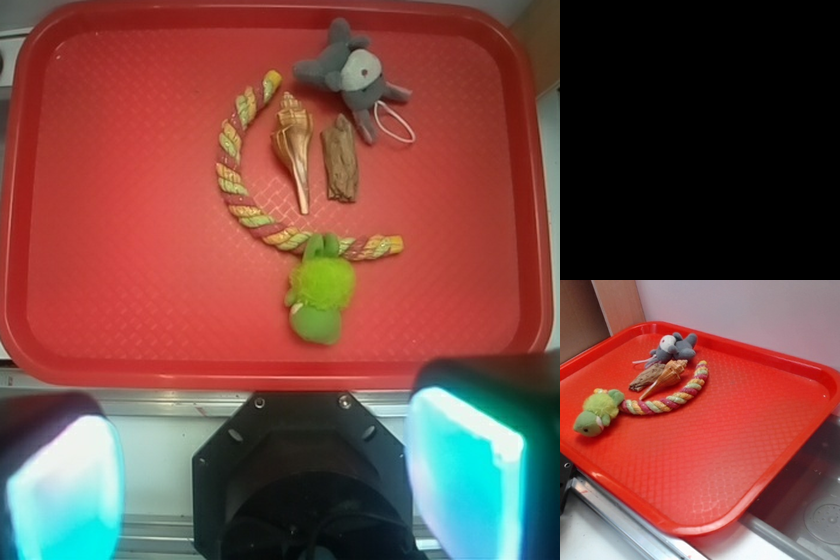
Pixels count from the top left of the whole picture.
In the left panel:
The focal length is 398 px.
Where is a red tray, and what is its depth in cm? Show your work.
Position in the image: (120, 309)
Opposite edges: (2, 194), (543, 194)
Size in pixels = 543 - 2 = 541 px
Actual size ~ 41.2 cm
Distance = focal length * actual size / size in pixels = 398 * 41.2 / 541 = 30.3 cm
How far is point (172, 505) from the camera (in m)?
0.294
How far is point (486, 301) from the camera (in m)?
0.296
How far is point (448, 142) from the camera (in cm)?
30.6
